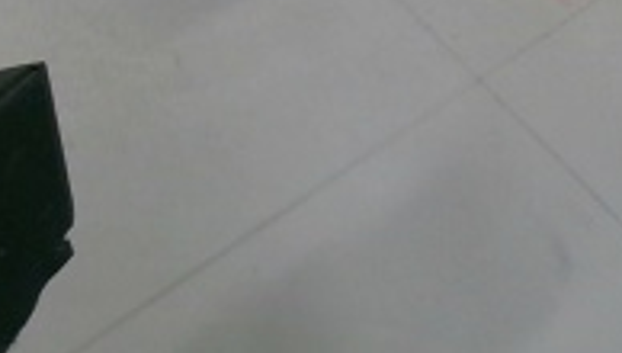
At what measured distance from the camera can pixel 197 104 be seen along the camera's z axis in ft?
0.564

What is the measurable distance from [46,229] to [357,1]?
0.419 ft

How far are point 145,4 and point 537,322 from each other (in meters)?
0.126

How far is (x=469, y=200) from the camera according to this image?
0.541 ft

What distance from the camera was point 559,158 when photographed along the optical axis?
0.172m

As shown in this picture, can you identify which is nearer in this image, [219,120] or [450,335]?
[450,335]

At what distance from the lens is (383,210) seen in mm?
162

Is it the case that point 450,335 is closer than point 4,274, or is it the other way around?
point 4,274

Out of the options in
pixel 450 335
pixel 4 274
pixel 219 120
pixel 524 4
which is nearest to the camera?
pixel 4 274

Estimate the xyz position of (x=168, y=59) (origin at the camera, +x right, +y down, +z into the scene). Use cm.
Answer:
(-3.5, -2.9, 17.8)

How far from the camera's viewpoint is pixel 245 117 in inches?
6.74

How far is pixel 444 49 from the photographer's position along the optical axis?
186mm

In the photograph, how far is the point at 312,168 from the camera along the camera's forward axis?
16.6 centimetres

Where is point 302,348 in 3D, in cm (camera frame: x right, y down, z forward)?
(-0.1, 3.5, 14.6)

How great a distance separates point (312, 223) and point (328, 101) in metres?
0.034

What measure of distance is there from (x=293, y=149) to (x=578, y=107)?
0.255 feet

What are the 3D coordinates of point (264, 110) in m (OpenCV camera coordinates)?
(-0.011, -0.016, 0.172)

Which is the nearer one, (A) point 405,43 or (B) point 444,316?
(B) point 444,316

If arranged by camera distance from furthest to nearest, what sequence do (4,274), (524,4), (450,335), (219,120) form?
1. (524,4)
2. (219,120)
3. (450,335)
4. (4,274)

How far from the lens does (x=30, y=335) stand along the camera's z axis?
0.143 meters

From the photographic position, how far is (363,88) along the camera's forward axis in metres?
0.178

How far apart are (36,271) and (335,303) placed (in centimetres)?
7.9
